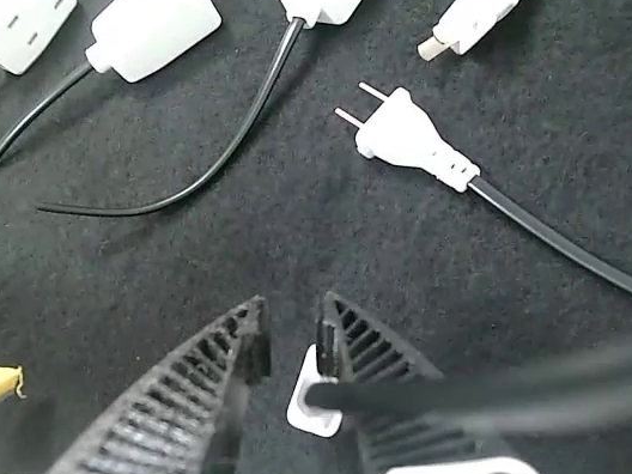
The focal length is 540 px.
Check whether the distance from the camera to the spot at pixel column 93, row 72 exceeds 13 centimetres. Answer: yes
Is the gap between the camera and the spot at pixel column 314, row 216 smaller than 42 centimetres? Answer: yes
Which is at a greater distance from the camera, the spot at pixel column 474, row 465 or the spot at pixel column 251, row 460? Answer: Out of the spot at pixel column 474, row 465 and the spot at pixel column 251, row 460, the one further from the camera is the spot at pixel column 251, row 460.
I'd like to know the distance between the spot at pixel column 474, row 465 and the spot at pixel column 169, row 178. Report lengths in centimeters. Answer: Going straight from the spot at pixel column 474, row 465 to the spot at pixel column 169, row 178 covers 17.2 centimetres.
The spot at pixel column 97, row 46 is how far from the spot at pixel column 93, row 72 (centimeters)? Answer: The distance of the spot at pixel column 93, row 72 from the spot at pixel column 97, row 46 is about 3.3 centimetres.
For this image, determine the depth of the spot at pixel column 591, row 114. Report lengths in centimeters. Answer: The camera sees the spot at pixel column 591, row 114 at a depth of 17.8 centimetres.
